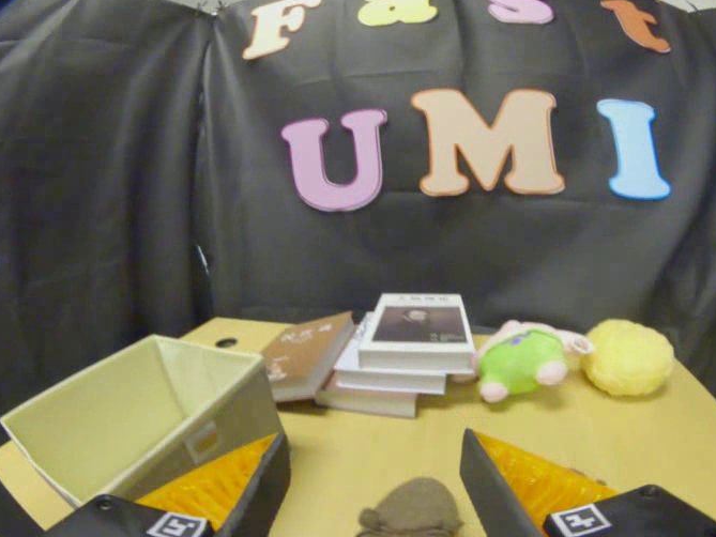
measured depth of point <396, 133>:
33 inches
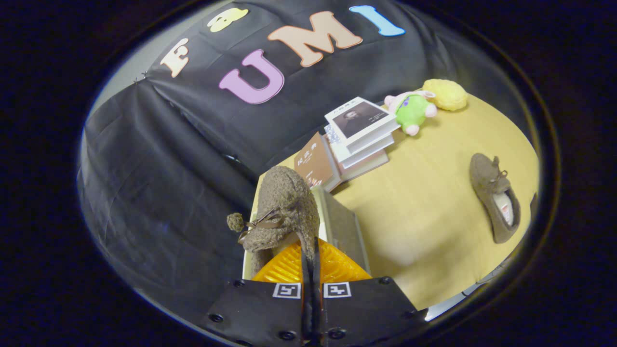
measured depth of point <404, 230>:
11 inches
